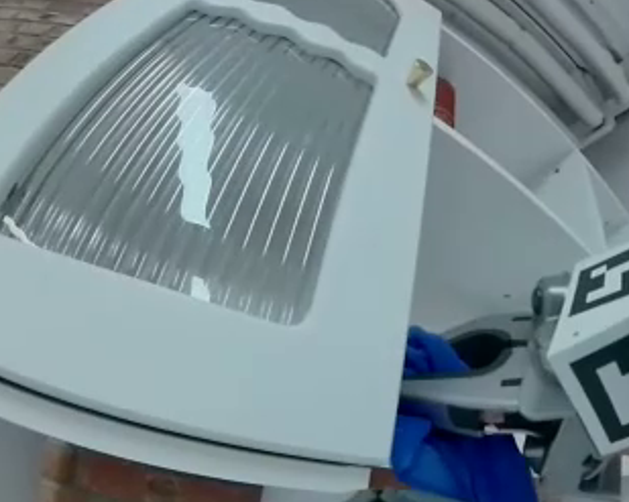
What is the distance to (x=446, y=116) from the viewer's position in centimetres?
46.4

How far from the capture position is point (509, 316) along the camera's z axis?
0.614 ft

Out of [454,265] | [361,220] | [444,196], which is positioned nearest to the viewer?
[361,220]

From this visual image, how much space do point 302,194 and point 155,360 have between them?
0.405 feet

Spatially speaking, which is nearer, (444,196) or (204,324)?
(204,324)

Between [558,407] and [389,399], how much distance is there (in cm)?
8.5

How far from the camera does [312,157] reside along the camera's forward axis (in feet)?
0.698

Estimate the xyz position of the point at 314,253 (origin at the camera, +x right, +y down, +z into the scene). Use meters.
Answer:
(0.000, 0.001, 0.177)

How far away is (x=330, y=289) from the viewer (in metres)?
0.165

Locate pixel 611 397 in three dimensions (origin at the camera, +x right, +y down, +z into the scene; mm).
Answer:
(117, 51, 77)

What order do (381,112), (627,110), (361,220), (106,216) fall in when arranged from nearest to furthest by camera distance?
(106,216) < (361,220) < (381,112) < (627,110)

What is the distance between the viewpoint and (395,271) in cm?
18.4

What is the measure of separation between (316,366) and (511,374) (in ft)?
0.349

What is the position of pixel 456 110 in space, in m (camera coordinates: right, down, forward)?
(0.266, -0.292, 0.574)

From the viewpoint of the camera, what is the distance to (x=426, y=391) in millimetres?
160

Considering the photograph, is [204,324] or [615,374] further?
[204,324]

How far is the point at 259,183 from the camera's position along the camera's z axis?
0.627 feet

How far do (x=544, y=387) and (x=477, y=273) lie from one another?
1.378 feet

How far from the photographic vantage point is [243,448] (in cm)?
12.4

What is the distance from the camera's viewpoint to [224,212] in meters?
0.176

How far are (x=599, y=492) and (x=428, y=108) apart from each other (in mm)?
346

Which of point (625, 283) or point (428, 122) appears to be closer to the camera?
point (625, 283)

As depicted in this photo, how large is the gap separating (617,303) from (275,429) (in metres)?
0.157
